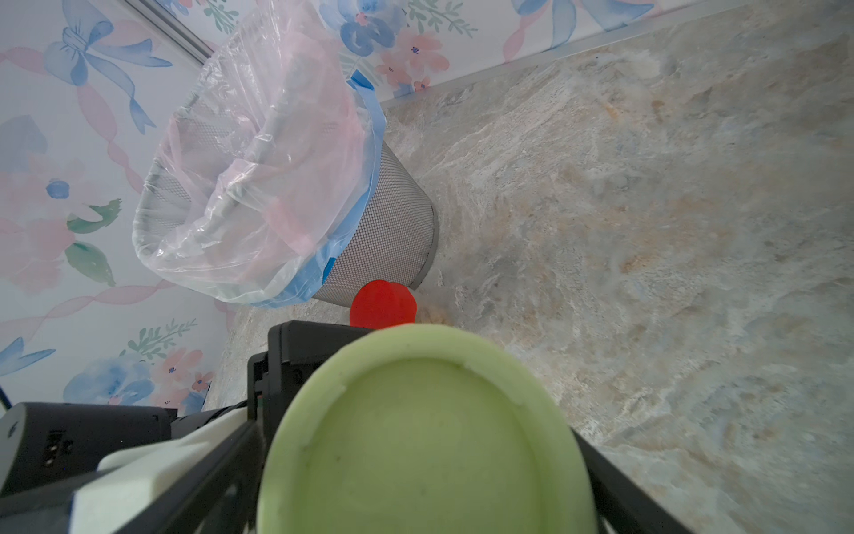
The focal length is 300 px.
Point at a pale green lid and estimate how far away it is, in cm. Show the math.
Position in the image: (425, 473)
Opposite edges: (278, 429), (569, 429)
Size in pixels = 569 − 278 = 291 px
Actual size ≈ 7.2 cm
Distance from the camera = focal length × actual size ÷ size in pixels = 300 × 7.2 ÷ 291 = 7.4 cm
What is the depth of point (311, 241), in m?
0.25
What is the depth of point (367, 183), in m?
0.28
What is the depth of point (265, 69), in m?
0.35
